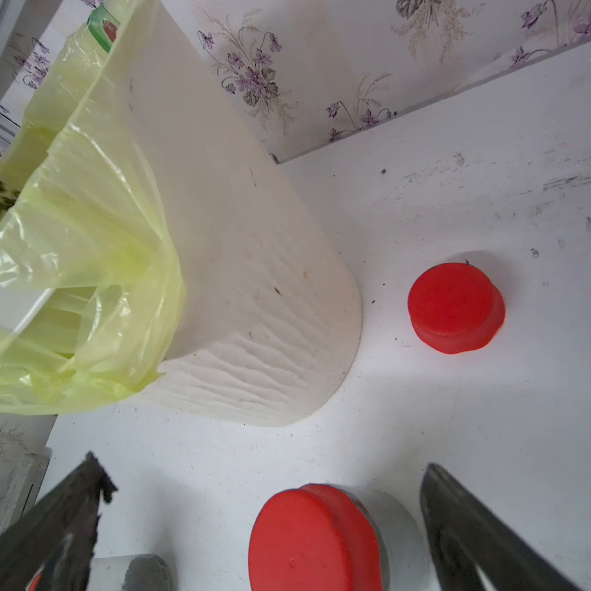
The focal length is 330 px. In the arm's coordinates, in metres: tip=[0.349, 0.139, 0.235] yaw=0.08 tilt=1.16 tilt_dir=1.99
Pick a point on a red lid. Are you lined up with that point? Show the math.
Red lid: pixel (314, 542)
Going straight down, the gripper lands at: (447, 510)
Gap right in the image ≈ -0.039 m
Gap up in the image ≈ -0.016 m
Image right, in the arm's axes = (cos(yaw), sin(yaw)) = (cos(0.08), sin(0.08)) = (0.997, 0.080)
Image up, in the arm's axes = (-sin(yaw), cos(yaw)) = (-0.080, 0.997)
Move = gap right × image right + gap up × image up = -0.039 × (0.997, 0.080) + (-0.016) × (-0.080, 0.997) = (-0.038, -0.019) m
New position = tip + move = (0.349, 0.139) + (-0.038, -0.019) = (0.311, 0.120) m
Distance to move = √((-0.038)² + (-0.019)²) = 0.042 m
Lined up (within 0.02 m)? 0.042 ≥ 0.02, so no
